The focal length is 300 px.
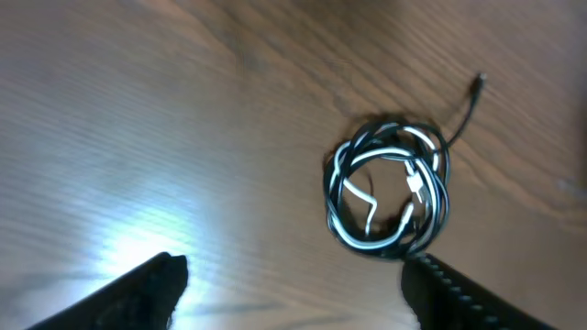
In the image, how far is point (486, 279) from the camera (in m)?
0.360

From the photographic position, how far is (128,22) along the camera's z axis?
18.9cm

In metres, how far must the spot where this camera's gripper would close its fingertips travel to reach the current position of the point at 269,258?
0.177

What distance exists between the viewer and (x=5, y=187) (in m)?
0.192

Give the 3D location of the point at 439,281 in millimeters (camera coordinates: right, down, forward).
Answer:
(38, 31, 78)

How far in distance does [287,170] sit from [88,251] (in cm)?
16.1

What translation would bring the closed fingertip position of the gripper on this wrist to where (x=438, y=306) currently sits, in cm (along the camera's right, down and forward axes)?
(4.0, 0.4, -1.5)

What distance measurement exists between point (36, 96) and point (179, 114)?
84 millimetres

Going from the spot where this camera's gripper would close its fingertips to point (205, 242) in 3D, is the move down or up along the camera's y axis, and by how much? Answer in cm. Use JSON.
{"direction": "down", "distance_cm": 2.9}

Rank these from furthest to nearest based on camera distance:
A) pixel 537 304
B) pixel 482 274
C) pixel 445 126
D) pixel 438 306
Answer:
pixel 537 304, pixel 482 274, pixel 445 126, pixel 438 306

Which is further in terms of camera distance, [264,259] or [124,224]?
[264,259]

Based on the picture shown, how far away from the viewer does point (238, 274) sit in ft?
0.850

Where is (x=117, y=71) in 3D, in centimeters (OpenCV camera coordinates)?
(-11.7, -6.1, 19.4)

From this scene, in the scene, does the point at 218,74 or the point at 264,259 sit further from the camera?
the point at 264,259

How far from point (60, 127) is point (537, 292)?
0.558 m

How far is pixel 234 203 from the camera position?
24.1cm

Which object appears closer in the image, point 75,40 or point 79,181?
point 75,40

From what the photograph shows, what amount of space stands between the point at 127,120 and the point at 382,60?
0.661 feet

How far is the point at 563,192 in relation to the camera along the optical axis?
36.1cm

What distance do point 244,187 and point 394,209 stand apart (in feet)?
0.489

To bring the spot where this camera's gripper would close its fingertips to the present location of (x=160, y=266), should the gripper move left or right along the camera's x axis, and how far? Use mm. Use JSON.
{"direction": "left", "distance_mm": 38}

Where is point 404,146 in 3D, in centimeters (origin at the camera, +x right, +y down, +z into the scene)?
(9.4, -1.7, 25.9)

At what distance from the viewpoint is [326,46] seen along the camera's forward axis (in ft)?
0.754

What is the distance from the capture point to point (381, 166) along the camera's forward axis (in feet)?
0.896

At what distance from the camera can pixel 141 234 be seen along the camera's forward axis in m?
0.226

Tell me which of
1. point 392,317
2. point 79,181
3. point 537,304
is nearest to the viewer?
point 79,181

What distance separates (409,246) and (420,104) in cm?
13.3
